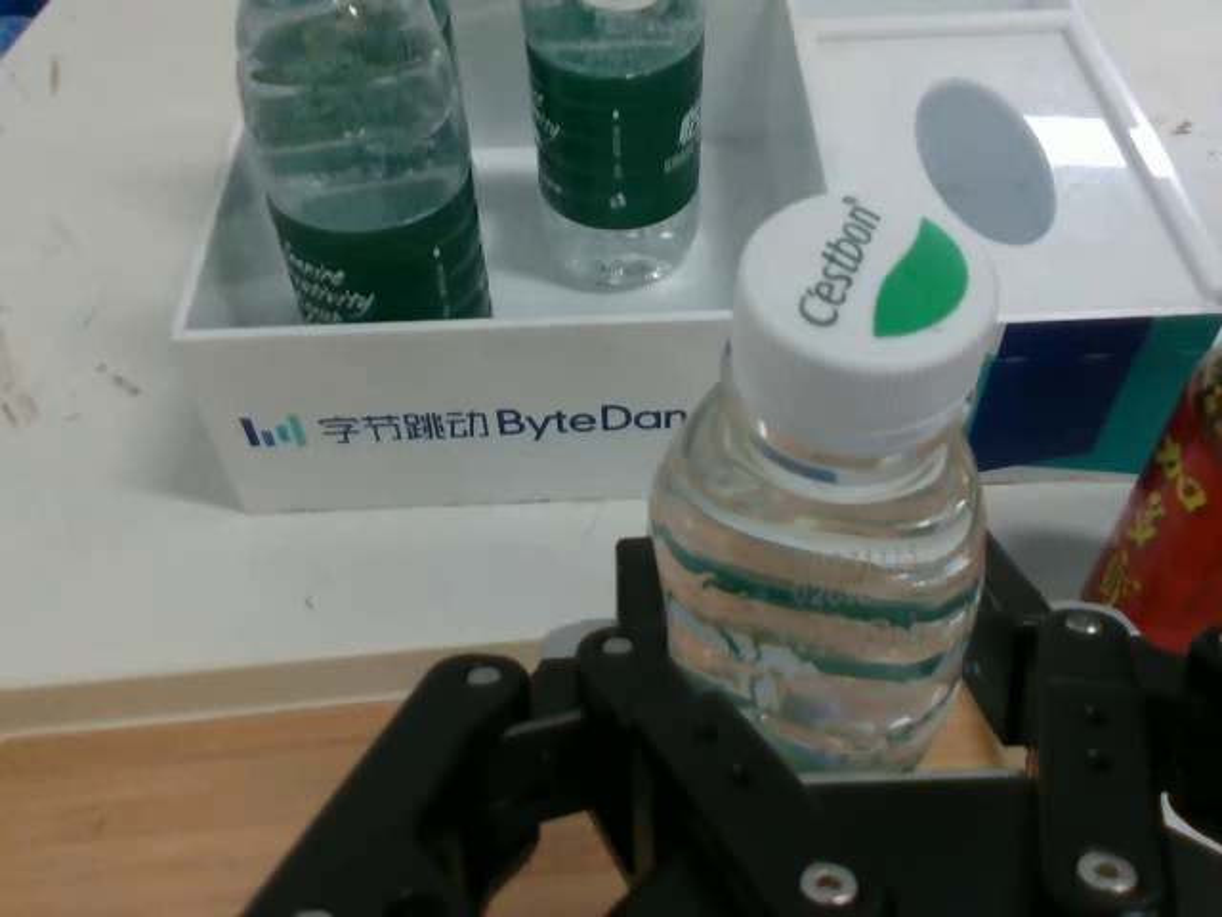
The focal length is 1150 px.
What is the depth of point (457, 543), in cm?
36.8
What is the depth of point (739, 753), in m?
0.111
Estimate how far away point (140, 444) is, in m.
0.400
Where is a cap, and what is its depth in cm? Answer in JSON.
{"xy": [863, 306], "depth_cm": 14.4}
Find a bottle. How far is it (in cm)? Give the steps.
Location: (816, 511)
Opposite edges: (659, 473), (977, 489)
Size in pixels = sqrt((977 - 659)^2 + (489 - 473)^2) = 318 px
Actual size: about 4.7 cm
Distance = focal length * actual size / size in pixels = 1150 * 4.7 / 318 = 17.0 cm
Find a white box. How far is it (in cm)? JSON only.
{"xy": [579, 383], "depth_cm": 33.7}
